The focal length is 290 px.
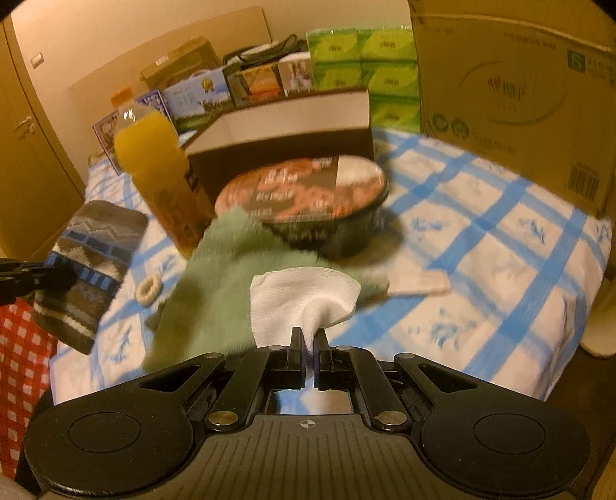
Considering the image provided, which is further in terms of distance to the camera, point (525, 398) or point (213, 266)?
point (213, 266)

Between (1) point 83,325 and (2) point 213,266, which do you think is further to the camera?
(2) point 213,266

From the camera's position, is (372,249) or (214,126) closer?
(372,249)

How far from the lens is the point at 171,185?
338 millimetres

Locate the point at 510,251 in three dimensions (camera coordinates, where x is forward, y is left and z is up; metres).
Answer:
(0.297, -0.255, 0.017)

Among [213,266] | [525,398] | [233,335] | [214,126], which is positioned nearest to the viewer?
[525,398]

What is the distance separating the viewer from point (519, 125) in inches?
13.07

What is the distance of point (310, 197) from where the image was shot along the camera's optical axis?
30.9 centimetres

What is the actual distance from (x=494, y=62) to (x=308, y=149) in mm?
342

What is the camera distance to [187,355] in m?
0.268

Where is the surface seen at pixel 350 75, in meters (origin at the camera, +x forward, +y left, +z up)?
(0.543, -0.097, 0.431)

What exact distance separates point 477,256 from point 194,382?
1.098 feet

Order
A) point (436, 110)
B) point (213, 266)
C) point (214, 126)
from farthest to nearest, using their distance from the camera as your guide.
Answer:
point (214, 126), point (436, 110), point (213, 266)

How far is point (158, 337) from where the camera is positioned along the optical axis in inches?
11.03

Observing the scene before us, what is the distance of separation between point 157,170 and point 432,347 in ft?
1.238

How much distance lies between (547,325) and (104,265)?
1.412 ft

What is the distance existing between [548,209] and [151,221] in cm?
72.9

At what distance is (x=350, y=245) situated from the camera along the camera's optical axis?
335 millimetres

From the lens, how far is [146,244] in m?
0.479

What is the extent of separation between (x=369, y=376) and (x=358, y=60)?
65.2 cm

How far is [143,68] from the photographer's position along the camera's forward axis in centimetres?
118.8

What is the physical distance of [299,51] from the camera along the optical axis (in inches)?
49.73

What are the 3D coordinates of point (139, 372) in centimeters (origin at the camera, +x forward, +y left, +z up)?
(29.6, 20.8, -13.2)
